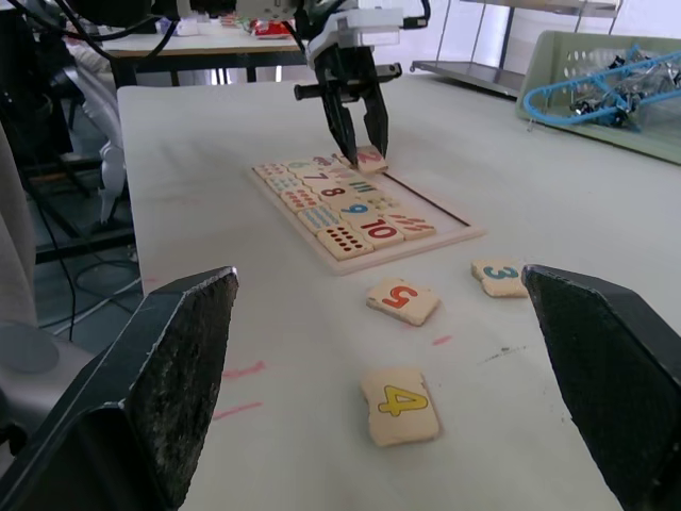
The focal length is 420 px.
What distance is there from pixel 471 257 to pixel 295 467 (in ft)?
0.595

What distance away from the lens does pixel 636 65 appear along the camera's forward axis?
55.0 centimetres

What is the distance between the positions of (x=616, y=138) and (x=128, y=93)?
0.736 meters

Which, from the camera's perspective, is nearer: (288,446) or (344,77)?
(288,446)

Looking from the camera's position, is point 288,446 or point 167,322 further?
point 288,446

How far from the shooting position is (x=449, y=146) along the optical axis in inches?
18.59

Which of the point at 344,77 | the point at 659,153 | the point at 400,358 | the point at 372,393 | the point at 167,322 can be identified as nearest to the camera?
the point at 167,322

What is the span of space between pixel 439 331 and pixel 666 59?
603 millimetres

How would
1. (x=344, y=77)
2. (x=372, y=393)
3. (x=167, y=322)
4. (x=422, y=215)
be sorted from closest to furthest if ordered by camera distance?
(x=167, y=322) < (x=372, y=393) < (x=422, y=215) < (x=344, y=77)

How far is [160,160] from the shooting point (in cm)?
42.8

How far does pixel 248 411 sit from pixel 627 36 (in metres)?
0.769

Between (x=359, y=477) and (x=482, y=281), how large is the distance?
0.142 metres

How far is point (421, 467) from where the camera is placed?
15.2cm

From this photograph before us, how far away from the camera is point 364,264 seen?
26.5cm

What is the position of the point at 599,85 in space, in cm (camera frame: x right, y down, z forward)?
(34.7, -22.6, 54.2)

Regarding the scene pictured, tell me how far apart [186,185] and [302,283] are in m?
0.186

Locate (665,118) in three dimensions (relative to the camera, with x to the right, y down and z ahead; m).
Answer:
(0.415, -0.174, 0.517)

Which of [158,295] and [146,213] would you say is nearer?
[158,295]

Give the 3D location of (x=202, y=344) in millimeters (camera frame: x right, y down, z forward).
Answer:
(-26, 17, 79)

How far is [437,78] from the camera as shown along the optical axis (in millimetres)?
873

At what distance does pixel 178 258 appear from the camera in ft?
0.890

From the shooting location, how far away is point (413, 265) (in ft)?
0.881

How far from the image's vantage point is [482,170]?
16.20 inches
